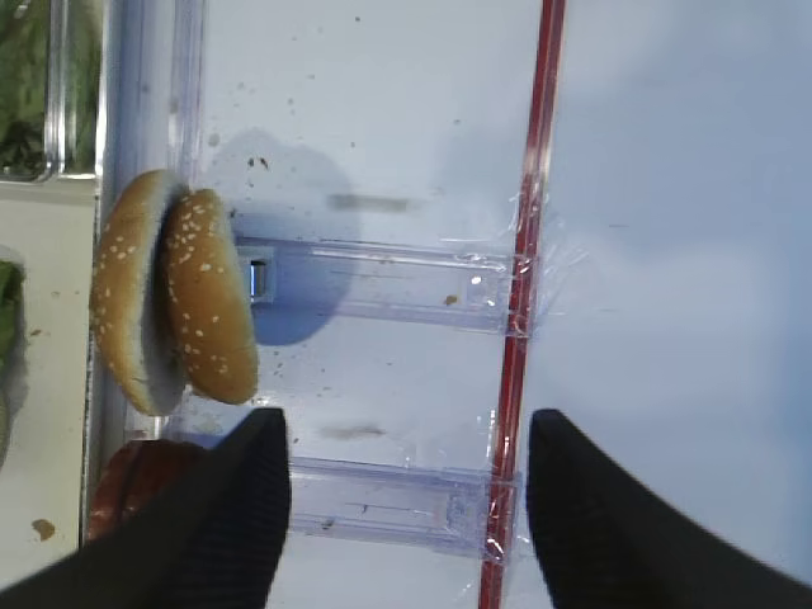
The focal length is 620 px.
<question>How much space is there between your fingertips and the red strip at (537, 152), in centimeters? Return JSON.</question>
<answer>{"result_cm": 20.1}</answer>
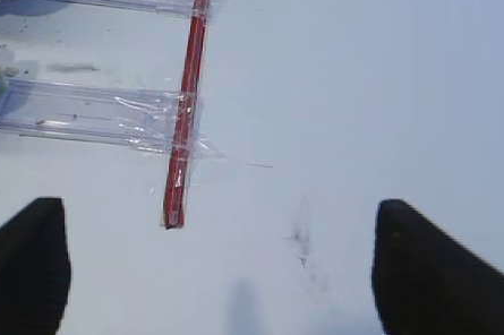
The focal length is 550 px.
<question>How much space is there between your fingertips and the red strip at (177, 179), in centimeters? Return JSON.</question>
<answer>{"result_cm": 19.6}</answer>
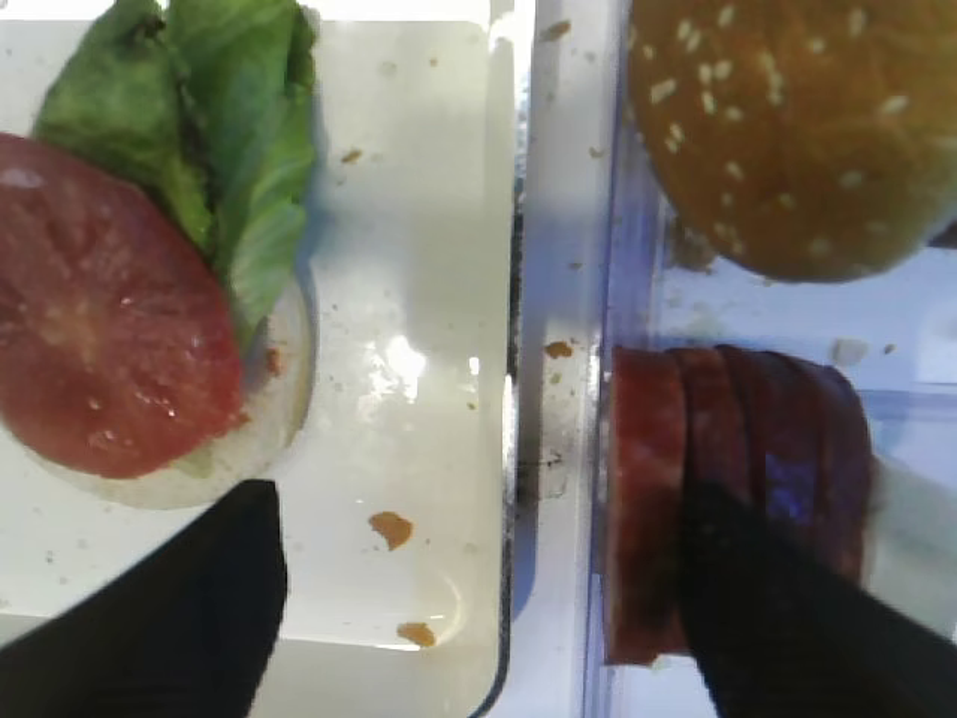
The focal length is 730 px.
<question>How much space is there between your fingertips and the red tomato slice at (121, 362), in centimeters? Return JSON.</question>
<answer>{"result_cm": 9.1}</answer>
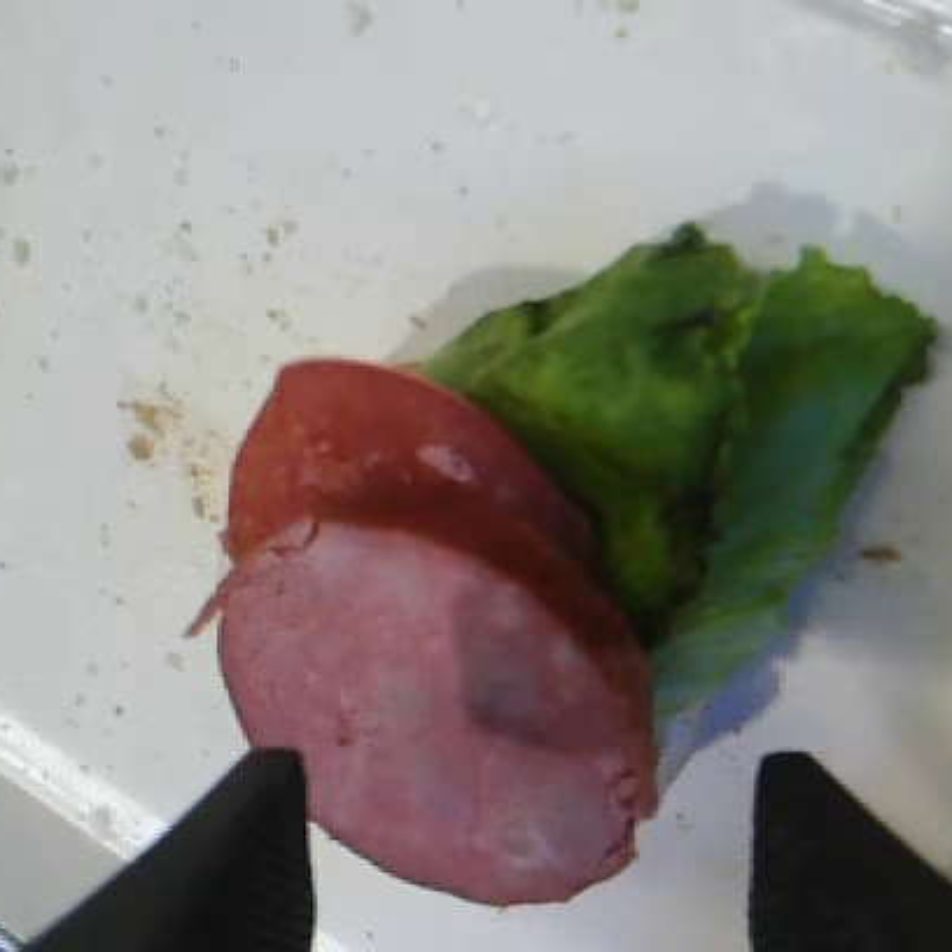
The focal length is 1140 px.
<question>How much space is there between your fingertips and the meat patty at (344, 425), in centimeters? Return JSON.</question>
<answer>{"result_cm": 6.4}</answer>
